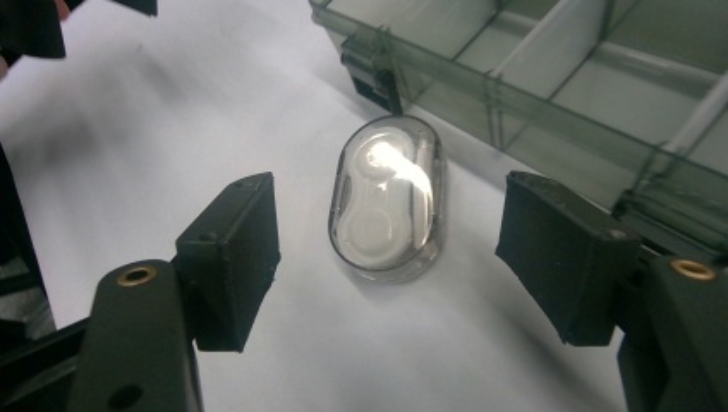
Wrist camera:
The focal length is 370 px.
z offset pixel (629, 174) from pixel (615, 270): 23 mm
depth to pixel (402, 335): 127 mm
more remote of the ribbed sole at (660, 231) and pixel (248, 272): ribbed sole not found
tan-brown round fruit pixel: no tan-brown round fruit in view
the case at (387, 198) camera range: 132 mm
